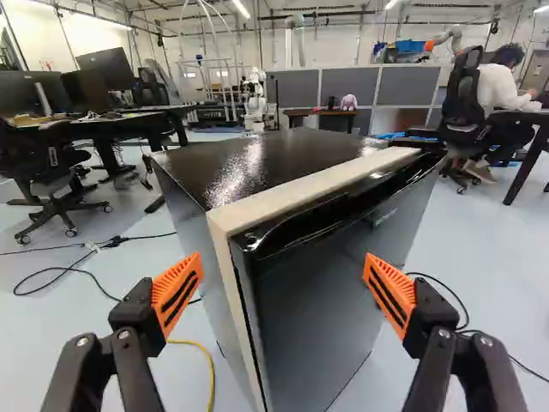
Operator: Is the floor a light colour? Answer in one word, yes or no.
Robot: Yes
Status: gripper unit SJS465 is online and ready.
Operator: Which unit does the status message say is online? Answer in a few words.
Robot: SJS465
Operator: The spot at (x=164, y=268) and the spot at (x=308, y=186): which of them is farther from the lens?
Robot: The spot at (x=164, y=268) sits farther back.
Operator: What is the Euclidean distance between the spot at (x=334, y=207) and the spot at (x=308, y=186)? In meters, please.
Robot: It comes to 0.045 m.
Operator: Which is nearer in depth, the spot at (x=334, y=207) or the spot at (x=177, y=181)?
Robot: I'd say the spot at (x=334, y=207).
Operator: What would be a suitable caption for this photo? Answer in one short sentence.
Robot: A two-armed gripper faces a dark, boxy appliance in a bright workspace.
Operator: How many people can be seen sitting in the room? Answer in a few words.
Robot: One person
